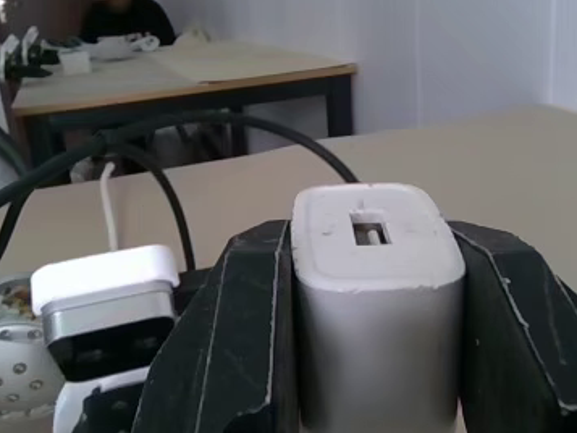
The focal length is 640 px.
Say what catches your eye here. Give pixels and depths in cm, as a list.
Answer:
- small white boxy charger (377, 328): 7.8 cm

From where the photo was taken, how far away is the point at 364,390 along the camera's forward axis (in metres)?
0.082

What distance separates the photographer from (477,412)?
7.7 centimetres

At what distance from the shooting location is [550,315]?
2.59 inches

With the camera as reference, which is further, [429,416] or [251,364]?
[429,416]

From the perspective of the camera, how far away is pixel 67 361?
0.223 meters

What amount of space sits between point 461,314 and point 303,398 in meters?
0.023

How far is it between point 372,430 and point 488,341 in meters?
0.022

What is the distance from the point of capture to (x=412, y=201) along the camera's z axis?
0.095 meters

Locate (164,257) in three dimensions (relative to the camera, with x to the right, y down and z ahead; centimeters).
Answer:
(-4.2, 1.4, 22.3)

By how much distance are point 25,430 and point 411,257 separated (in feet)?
1.044

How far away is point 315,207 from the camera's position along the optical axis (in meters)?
0.093

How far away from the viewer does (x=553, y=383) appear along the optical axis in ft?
0.197

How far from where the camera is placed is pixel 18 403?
0.295 meters

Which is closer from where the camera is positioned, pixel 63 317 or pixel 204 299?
pixel 204 299

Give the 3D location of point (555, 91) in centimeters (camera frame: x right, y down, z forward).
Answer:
(38.9, -18.2, 90.3)

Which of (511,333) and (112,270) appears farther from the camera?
(112,270)
